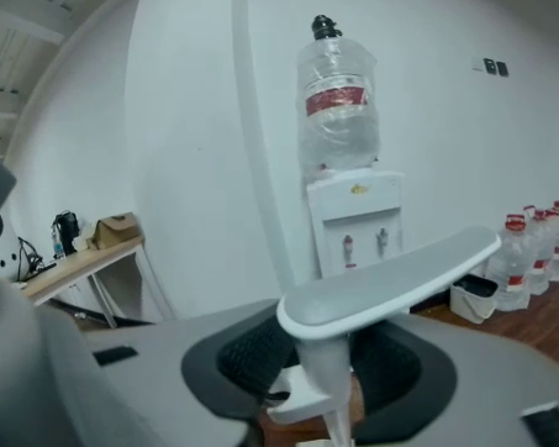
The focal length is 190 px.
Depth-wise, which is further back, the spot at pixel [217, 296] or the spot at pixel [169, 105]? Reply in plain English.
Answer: My answer is the spot at pixel [217, 296].
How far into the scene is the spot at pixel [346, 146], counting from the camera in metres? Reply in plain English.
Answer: Somewhere near 0.51 m.
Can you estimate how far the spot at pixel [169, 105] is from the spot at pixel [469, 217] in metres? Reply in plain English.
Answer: Somewhere around 1.45 m.
